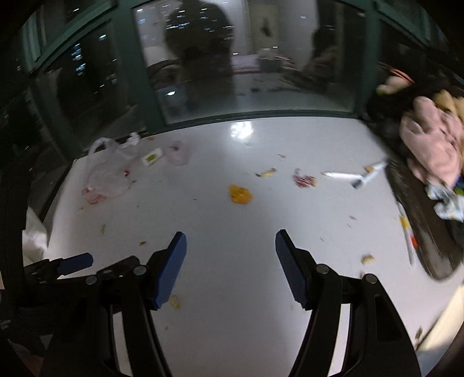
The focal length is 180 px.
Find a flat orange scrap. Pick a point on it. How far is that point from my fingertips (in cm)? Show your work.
Where the fingertips would meet: pixel (231, 241), depth ≈ 12.9 cm
Flat orange scrap: pixel (240, 194), depth ≈ 37.9 cm
Ahead = object depth - fingertip depth = 37.9 - 12.9 = 25.0 cm
Right of the fingertips ≈ 2.0 cm
Down from the fingertips ≈ -3.1 cm
Straight-line distance = √(ahead² + right² + down²) = √(25.0² + 2.0² + (-3.1)²) = 25.3 cm
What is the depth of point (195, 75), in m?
0.473
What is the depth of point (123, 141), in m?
0.612
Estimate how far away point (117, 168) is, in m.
0.416
